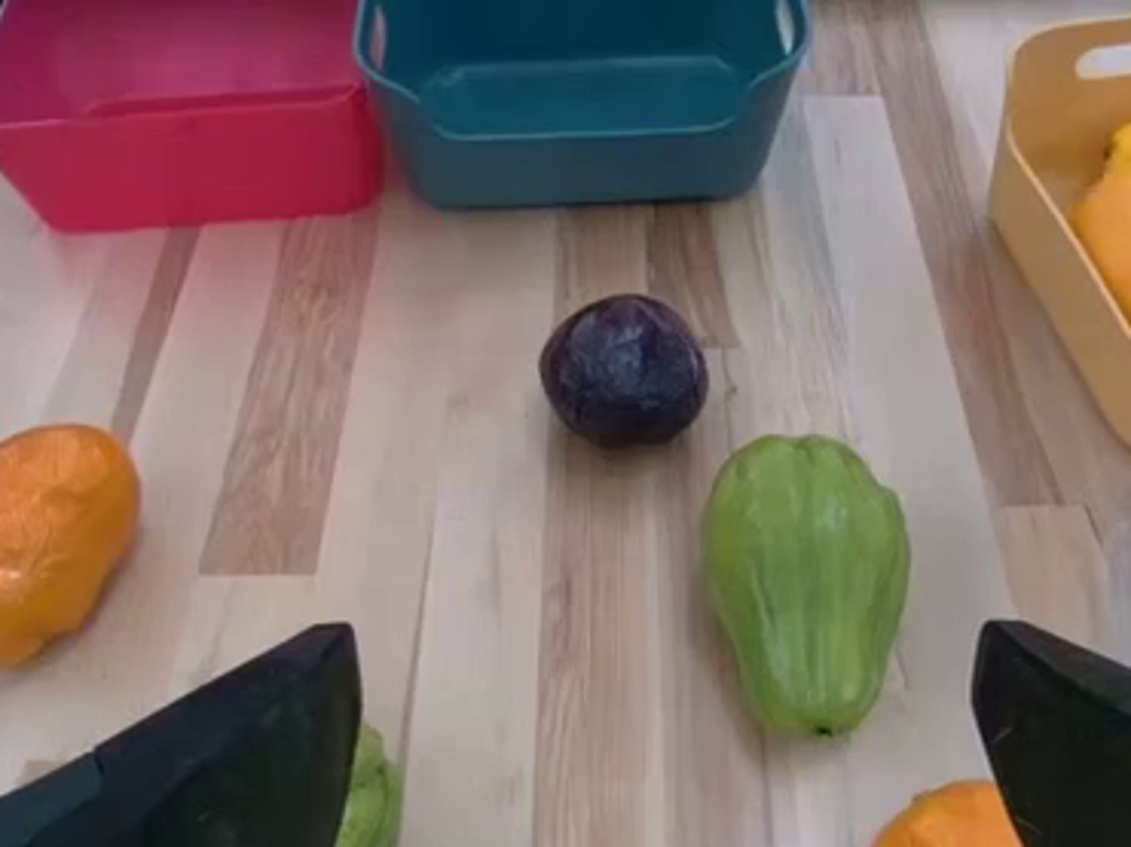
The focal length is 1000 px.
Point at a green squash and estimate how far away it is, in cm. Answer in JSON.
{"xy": [808, 576], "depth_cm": 32.2}
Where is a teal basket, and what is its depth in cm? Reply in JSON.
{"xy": [582, 35], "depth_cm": 54.1}
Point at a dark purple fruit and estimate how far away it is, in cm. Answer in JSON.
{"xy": [625, 368], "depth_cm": 37.4}
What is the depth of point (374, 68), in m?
0.466
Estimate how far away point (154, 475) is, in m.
0.411
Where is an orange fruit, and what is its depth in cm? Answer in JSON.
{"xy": [19, 542], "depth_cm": 33.3}
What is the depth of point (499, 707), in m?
0.349
